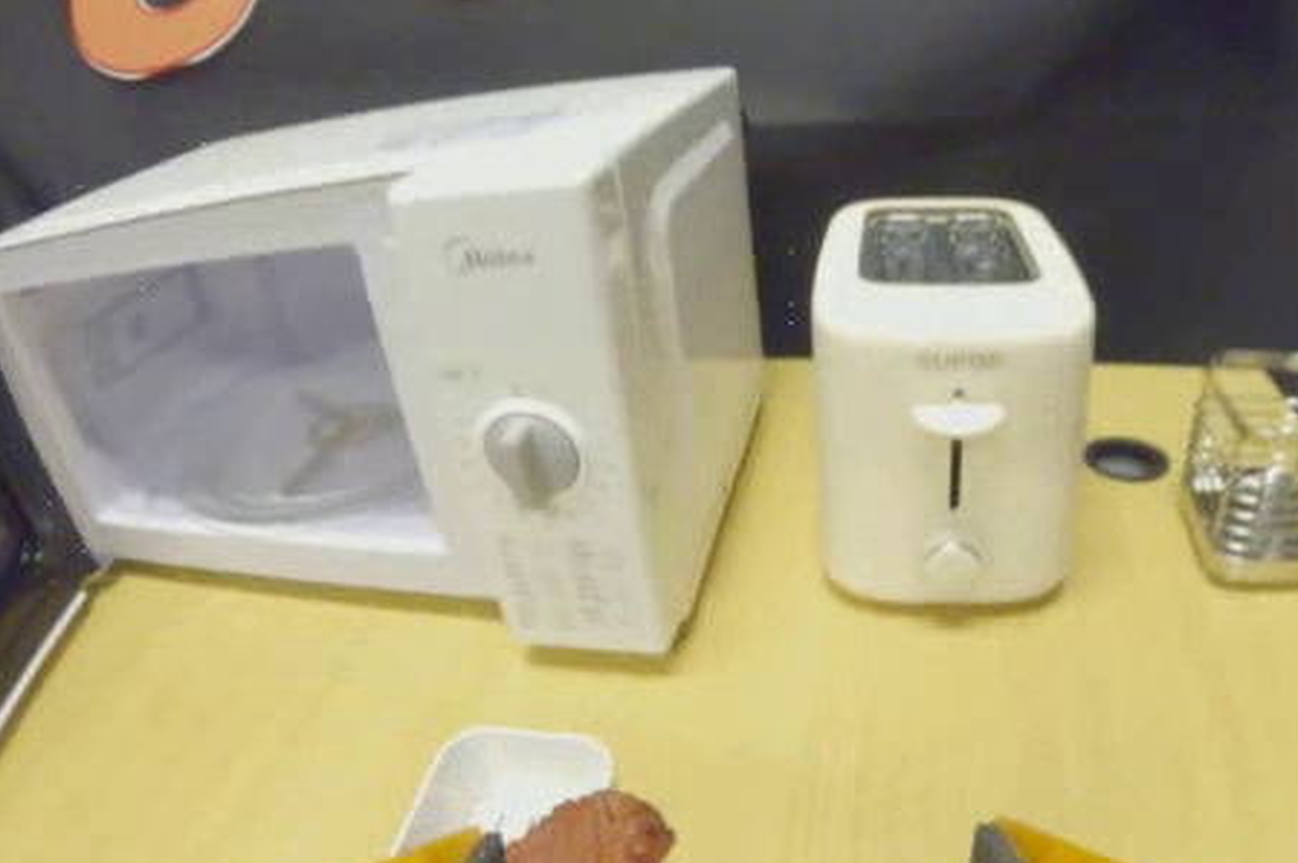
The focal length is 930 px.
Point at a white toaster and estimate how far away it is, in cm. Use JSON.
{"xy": [954, 392], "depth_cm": 39.0}
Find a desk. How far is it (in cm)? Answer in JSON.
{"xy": [870, 783], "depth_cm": 35.6}
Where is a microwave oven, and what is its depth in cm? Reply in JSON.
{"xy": [462, 348], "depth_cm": 35.0}
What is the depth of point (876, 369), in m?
0.397
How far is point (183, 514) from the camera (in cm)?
50.4
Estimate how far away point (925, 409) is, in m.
0.395
